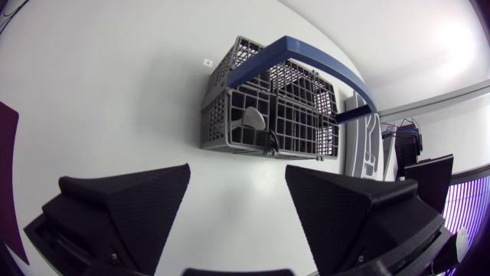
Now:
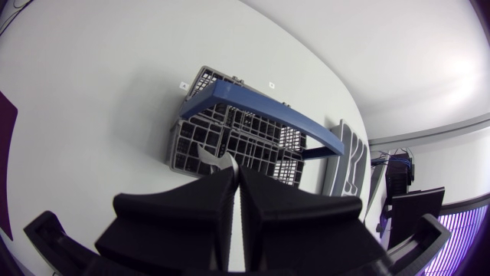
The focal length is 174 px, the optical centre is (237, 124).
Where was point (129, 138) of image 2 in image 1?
[156, 125]
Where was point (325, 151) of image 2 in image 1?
[358, 112]
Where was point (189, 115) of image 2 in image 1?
[240, 83]
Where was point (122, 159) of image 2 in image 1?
[150, 149]
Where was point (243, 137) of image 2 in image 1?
[288, 104]
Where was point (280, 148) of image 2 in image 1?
[319, 113]
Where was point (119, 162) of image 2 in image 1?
[148, 153]
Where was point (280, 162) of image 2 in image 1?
[321, 128]
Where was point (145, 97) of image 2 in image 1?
[169, 79]
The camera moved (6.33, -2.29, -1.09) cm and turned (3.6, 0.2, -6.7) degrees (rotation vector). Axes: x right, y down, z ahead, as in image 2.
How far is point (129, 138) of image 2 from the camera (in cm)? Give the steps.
In image 1: (156, 125)
Lens distortion: too large to triangulate
Depth ≈ 26.8 cm
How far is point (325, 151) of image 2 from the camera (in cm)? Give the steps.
In image 1: (358, 112)
Lens distortion: too large to triangulate
Depth ≈ 24.6 cm
